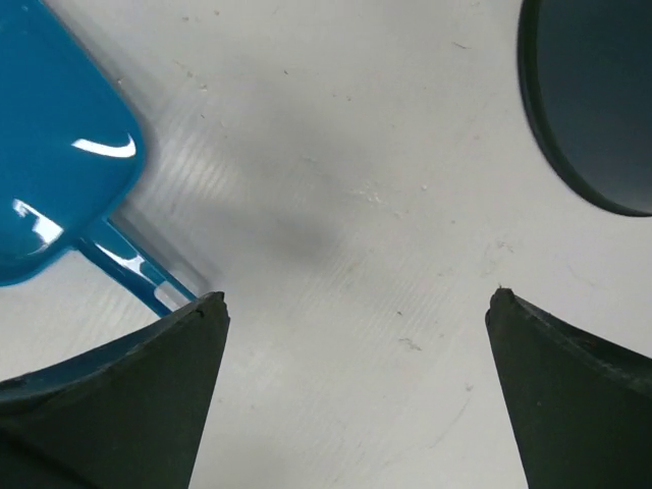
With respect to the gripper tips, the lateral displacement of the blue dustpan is 16.4cm to the left.
